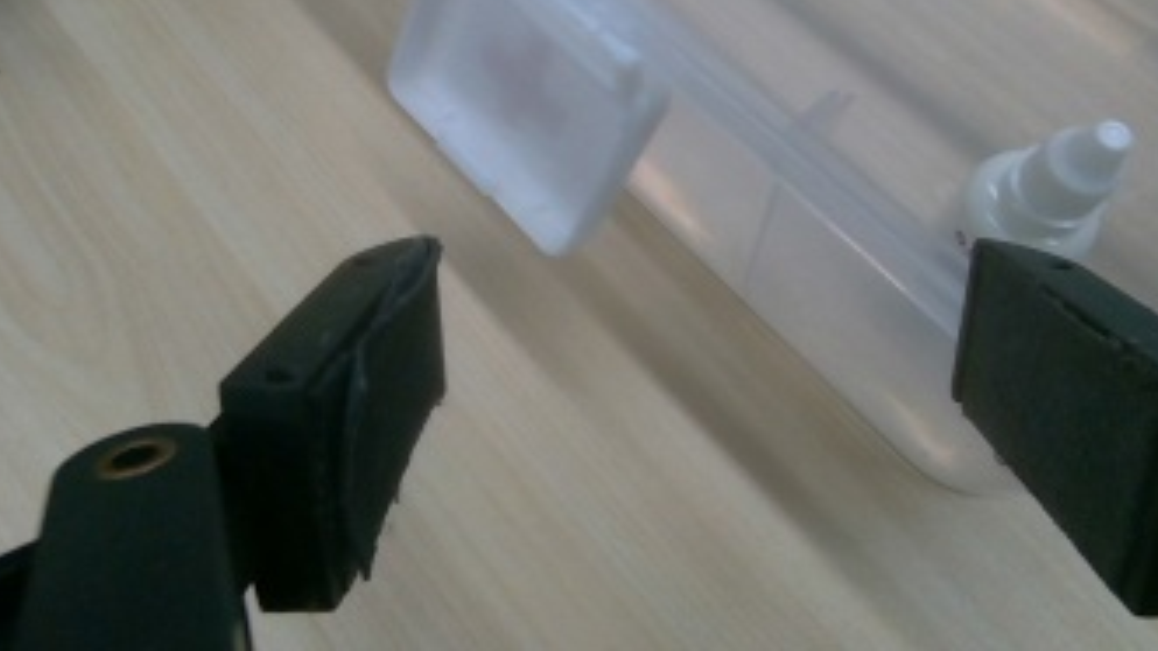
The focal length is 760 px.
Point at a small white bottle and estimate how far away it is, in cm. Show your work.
Position in the image: (1040, 190)
Edges: (976, 177), (1115, 191)
Apparent size = sqrt((1115 - 976)**2 + (191 - 177)**2) = 140 px
Real size ~ 3.1 cm
Depth = focal length * real size / apparent size = 760 * 3.1 / 140 = 16.8 cm
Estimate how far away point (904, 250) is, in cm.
13.0
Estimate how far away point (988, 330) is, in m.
0.093
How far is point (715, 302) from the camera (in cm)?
22.5
